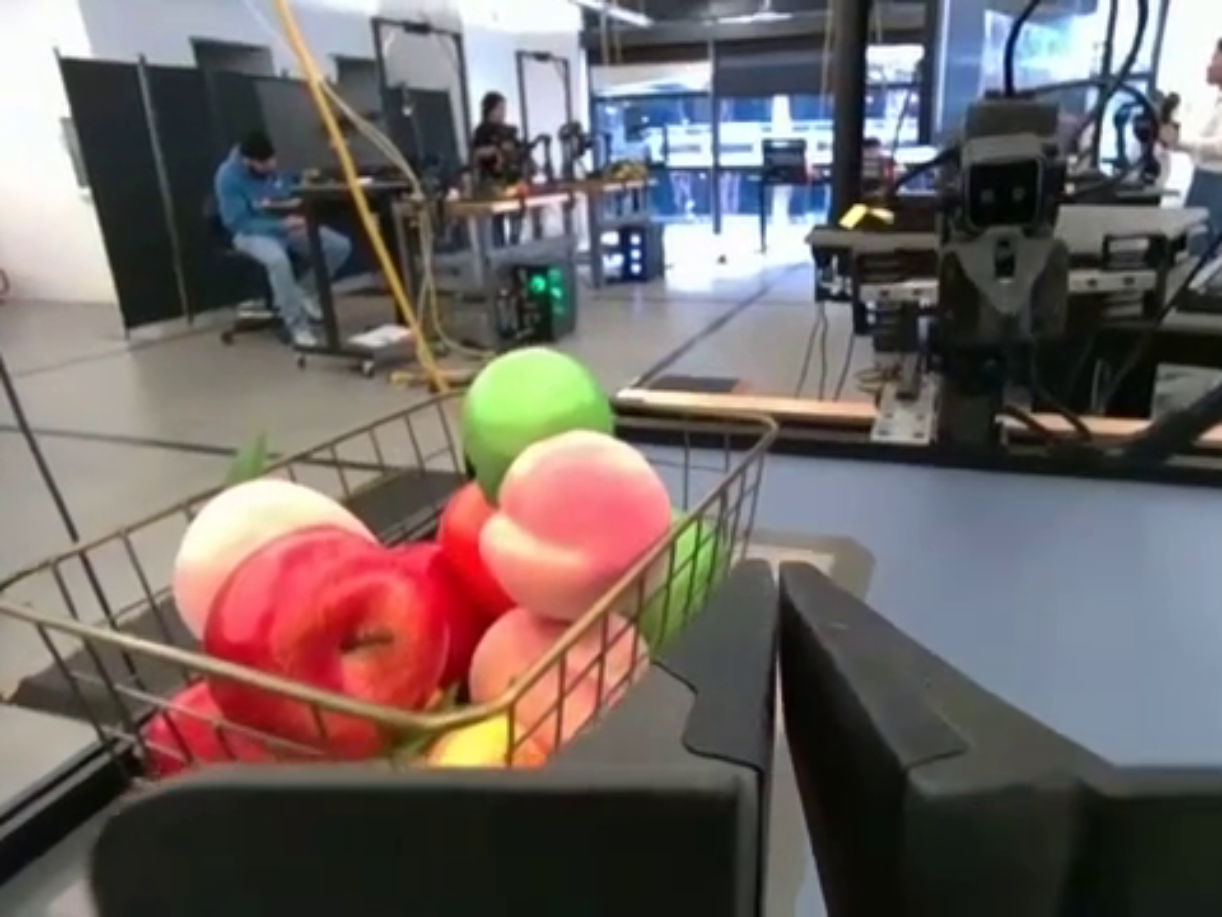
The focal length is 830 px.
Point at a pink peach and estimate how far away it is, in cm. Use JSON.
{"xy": [584, 505], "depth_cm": 31.7}
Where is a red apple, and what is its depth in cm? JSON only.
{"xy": [324, 620], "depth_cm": 27.6}
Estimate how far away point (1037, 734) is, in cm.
6.4
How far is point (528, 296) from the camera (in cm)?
447.3
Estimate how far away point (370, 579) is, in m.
0.287
